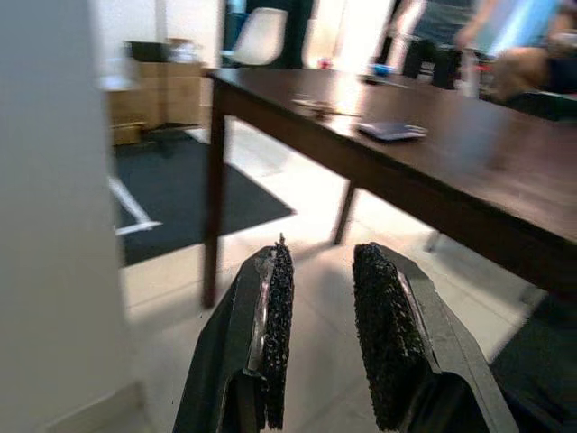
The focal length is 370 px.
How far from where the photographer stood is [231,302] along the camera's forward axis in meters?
0.081

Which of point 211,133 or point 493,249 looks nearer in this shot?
point 493,249

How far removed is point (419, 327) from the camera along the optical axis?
73 mm

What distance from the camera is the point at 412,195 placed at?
49.0 cm

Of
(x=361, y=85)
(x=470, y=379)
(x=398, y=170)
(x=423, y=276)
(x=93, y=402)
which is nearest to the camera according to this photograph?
(x=470, y=379)

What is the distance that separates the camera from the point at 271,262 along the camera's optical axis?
0.091 meters

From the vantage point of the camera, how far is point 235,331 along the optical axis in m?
0.074

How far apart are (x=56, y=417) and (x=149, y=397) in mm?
202

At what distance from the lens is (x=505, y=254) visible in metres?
0.420

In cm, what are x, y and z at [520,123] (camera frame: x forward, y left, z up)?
(87.2, -55.4, 21.5)

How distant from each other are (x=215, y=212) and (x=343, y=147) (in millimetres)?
506

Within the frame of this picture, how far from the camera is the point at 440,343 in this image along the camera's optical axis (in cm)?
7.0

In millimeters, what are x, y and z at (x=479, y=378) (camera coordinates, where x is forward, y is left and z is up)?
(66, -34, -29)

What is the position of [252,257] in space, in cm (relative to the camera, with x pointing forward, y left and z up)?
(9.5, 0.9, -1.1)

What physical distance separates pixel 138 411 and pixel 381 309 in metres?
0.956

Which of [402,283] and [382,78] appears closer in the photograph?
[402,283]

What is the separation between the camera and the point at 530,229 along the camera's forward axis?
38.9 cm

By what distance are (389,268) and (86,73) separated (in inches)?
21.37

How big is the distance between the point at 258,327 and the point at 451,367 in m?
0.037

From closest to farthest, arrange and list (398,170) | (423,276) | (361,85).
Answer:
(423,276)
(398,170)
(361,85)

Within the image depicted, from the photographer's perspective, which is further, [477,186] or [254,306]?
[477,186]

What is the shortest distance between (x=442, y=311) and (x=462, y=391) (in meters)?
0.016

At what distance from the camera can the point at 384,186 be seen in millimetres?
523
